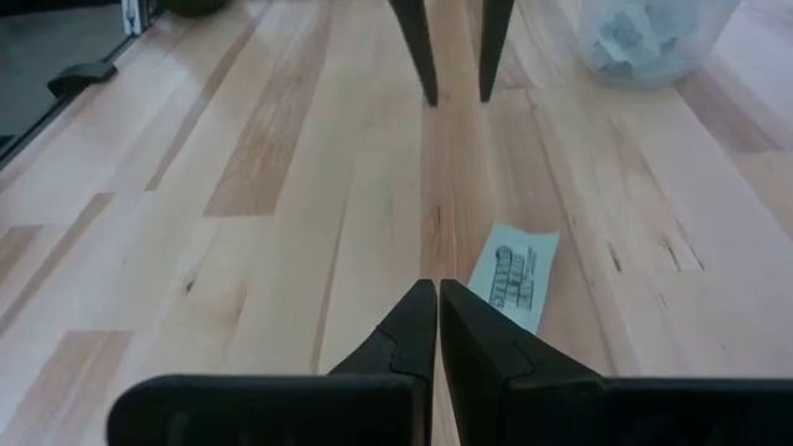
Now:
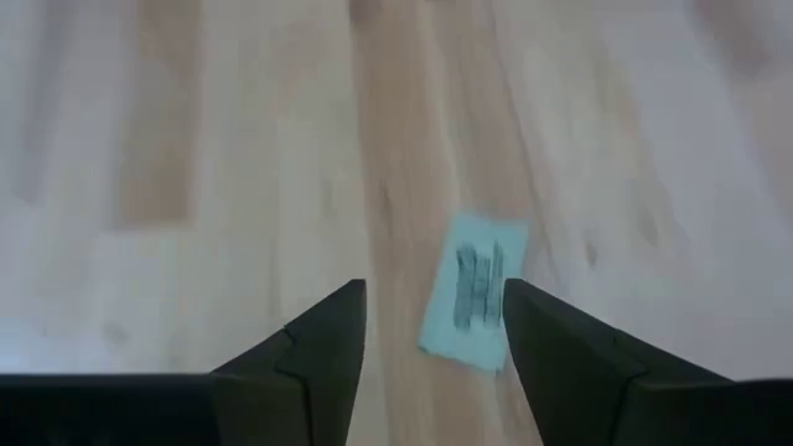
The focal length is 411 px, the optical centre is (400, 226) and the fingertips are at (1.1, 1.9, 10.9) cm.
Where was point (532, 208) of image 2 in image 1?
[563, 226]
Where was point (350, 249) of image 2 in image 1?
[401, 244]
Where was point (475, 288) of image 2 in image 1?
[510, 277]
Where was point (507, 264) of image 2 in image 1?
[539, 262]
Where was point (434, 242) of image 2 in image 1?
[476, 244]
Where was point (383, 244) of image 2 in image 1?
[430, 242]
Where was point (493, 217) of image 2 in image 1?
[528, 230]
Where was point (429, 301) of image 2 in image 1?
[467, 284]
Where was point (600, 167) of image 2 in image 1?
[624, 203]
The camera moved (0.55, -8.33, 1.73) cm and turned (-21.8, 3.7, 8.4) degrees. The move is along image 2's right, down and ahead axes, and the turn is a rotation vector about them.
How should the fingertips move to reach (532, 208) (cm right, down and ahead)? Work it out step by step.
Same point in image 1: (563, 226)
Lens distortion: small
Corrected for the turn = (563, 226) rotated by (21.8, -3.7, -8.4) degrees = (532, 40)
Parallax in y = 40 - 208 = -168 px
Pixels from centre = 40 - 226 = -186 px
Depth = (focal length * move down - pixels from centre * move ahead) / parallax = (411 * (-8.33) - (-186) * 1.73) / (-168) = (-3423.63 - (-321.78)) / (-168) = -3101.85 / (-168) = 18.5 cm
Right of the camera = (x - centre x) * depth / focal length = (532 - 400) * 18.5 / 411 = 5.9 cm
Down from the camera = (y - centre y) * depth / focal length = (208 - 226) * 18.5 / 411 = -0.8 cm
Offset = (right, down, depth) - fingertips = (5.9, -0.8, 18.5) - (1.1, 1.9, 10.9) = (4.8, -2.7, 7.6) cm
Between the fingers? no
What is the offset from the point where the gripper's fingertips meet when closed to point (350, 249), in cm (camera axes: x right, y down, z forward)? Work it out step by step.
Same point in image 1: (401, 244)
Lens distortion: small
Corrected for the turn = (401, 244) rotated by (21.8, -3.7, -8.4) degrees = (364, 84)
Parallax in y = 84 - 249 = -165 px
Pixels from centre = 84 - 226 = -142 px
Depth = (focal length * move down - pixels from centre * move ahead) / parallax = (411 * (-8.33) - (-142) * 1.73) / (-165) = (-3423.63 - (-245.66)) / (-165) = -3177.97 / (-165) = 19.3 cm
Right of the camera = (x - centre x) * depth / focal length = (350 - 400) * 19.3 / 411 = -2.3 cm
Down from the camera = (y - centre y) * depth / focal length = (249 - 226) * 19.3 / 411 = 1.1 cm
Offset = (right, down, depth) - fingertips = (-2.3, 1.1, 19.3) - (1.1, 1.9, 10.9) = (-3.4, -0.8, 8.4) cm
Between the fingers? no
